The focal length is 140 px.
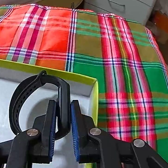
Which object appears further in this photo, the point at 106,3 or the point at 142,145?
the point at 106,3

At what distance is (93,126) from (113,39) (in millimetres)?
177

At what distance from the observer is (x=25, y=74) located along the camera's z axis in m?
0.148

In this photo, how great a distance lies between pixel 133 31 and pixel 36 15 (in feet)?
0.620

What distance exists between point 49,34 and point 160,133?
21.2cm

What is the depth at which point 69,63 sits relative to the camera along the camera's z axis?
18.7cm

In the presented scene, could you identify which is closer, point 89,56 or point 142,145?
point 142,145

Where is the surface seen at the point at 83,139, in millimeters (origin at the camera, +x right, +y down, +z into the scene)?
(0, 31, 74)

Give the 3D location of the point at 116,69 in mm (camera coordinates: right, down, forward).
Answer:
(45, -19, 195)

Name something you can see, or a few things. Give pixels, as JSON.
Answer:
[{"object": "black band", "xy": [26, 96]}]

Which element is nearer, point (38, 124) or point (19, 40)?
point (38, 124)

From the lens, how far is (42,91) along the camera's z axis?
0.157 meters

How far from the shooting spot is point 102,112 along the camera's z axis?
0.528ft

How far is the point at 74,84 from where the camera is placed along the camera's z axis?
15.0cm

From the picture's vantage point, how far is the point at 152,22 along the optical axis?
2.639 ft

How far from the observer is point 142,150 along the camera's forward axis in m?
0.064

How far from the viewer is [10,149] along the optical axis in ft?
0.209
